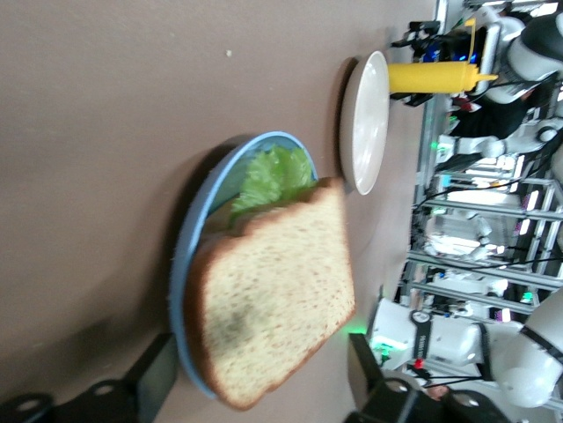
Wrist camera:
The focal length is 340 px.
Input: Point to the bread, then give the depth in millimeters.
Output: (277,299), 215 mm
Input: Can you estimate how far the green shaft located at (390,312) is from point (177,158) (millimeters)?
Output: No green shaft in this image.
Input: distance camera point (202,192)
Answer in millimeters.
Output: 194
